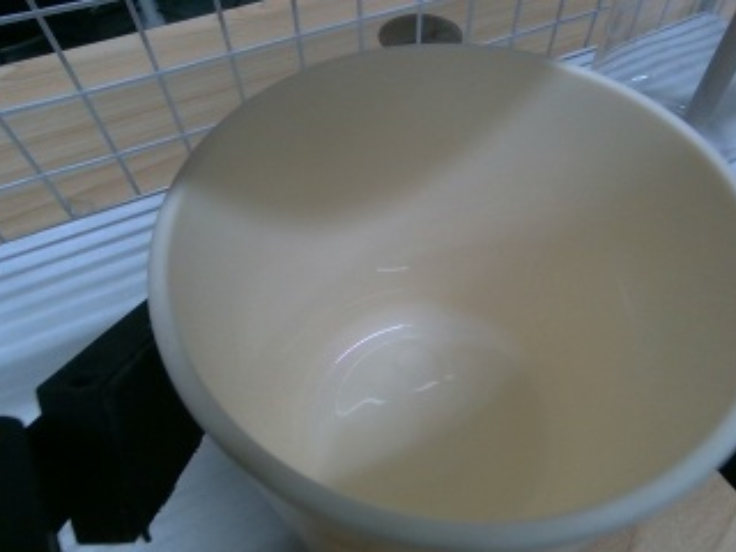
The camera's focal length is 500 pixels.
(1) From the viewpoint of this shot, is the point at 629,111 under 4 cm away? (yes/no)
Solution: no
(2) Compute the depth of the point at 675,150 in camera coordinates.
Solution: 8.2 cm
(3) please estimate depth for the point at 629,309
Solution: 9.3 cm
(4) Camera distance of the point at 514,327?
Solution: 12.9 cm
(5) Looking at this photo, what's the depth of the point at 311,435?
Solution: 11.6 cm
